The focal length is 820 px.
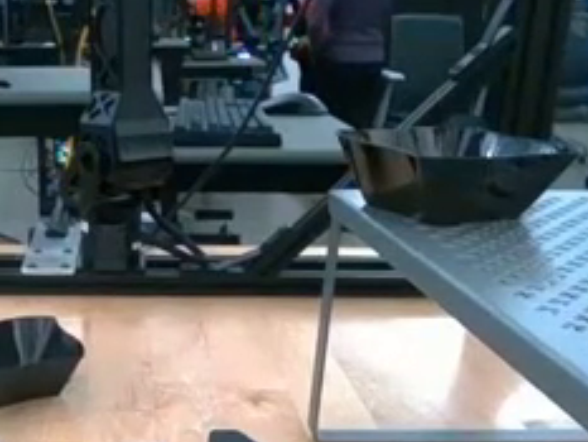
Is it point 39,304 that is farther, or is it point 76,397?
point 39,304

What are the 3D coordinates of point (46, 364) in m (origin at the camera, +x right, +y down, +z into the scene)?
(-0.163, 0.095, 0.520)

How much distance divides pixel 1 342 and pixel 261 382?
0.188 m

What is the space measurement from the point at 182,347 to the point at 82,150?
0.204 meters

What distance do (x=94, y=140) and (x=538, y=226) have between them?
0.403 meters

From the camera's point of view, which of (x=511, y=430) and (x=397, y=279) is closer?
(x=511, y=430)

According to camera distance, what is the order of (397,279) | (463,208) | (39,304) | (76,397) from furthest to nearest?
(397,279)
(39,304)
(76,397)
(463,208)

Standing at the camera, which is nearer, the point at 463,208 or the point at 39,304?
the point at 463,208

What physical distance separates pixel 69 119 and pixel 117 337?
23.44 inches

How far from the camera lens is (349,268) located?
2.756 feet

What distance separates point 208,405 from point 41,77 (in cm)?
92.3

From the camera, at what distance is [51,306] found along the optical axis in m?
0.715

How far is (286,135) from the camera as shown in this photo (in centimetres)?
137.8

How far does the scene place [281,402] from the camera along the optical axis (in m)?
0.560

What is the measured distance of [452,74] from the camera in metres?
0.829

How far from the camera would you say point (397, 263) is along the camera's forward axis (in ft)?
1.283

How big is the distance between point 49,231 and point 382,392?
0.430 meters

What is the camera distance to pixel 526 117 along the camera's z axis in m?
0.827

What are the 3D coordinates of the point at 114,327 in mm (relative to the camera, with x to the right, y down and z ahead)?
(-151, 89, 677)

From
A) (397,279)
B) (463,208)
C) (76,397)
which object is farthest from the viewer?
(397,279)

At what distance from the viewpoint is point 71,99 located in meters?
1.167

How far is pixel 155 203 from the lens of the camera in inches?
31.04

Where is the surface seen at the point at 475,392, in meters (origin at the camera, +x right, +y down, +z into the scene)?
(0.123, 0.121, 0.601)
